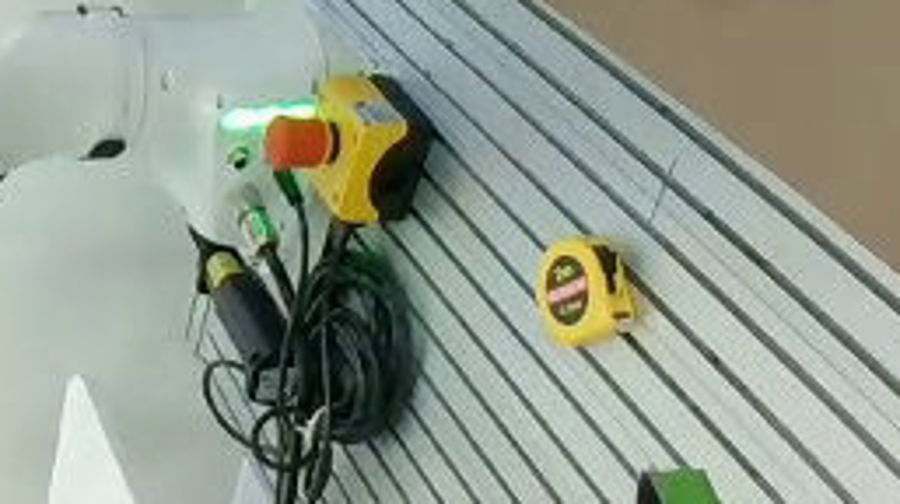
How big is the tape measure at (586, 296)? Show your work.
True span: about 5.9 cm
Opposite edges: (567, 239), (600, 338)
Span in pixels = sqrt((600 - 567)^2 + (338 - 239)^2) = 104 px
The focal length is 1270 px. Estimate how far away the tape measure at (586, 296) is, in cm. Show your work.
Depth = focal length * true span / span in pixels = 1270 * 5.9 / 104 = 72.0 cm
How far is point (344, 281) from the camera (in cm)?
93.0
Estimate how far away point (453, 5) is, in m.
0.847
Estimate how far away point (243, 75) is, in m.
0.953
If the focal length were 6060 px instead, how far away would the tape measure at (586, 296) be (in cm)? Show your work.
Depth = focal length * true span / span in pixels = 6060 * 5.9 / 104 = 343.8 cm
